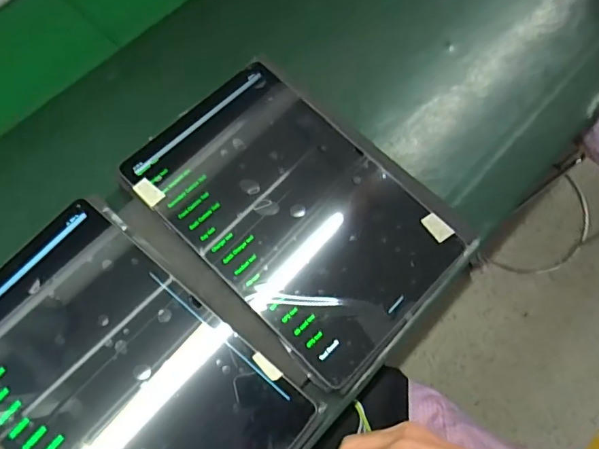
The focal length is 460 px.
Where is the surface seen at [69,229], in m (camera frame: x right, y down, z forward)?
(-0.184, 0.004, 0.356)

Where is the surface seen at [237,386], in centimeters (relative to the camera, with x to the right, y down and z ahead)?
(-4.6, 12.0, 33.1)

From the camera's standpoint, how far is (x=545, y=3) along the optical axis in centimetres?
53.4

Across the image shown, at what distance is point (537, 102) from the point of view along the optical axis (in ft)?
1.584

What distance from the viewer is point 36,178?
39.8 cm

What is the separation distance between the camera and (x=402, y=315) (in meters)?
0.363

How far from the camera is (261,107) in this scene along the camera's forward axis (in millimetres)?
413

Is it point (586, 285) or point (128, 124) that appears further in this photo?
point (586, 285)

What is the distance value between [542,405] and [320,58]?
3.388ft

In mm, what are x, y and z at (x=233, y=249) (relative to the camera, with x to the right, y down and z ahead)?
(-54, 21, 366)

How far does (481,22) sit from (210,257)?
1.285ft

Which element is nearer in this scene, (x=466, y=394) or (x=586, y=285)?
(x=466, y=394)

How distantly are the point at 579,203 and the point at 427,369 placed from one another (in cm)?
61.2

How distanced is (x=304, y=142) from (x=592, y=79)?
0.315 m

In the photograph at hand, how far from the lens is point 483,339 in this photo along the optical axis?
114.5 centimetres

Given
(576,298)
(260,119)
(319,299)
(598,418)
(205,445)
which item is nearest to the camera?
(205,445)

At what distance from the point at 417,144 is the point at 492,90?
4.06 inches

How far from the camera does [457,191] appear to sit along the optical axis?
0.447 metres

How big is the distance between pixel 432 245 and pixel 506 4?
1.046 feet

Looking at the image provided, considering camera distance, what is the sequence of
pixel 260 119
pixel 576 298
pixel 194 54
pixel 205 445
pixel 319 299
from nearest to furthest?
pixel 205 445, pixel 319 299, pixel 260 119, pixel 194 54, pixel 576 298

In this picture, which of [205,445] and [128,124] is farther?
[128,124]

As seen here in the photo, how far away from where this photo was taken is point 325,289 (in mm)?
361

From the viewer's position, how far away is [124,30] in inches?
18.76
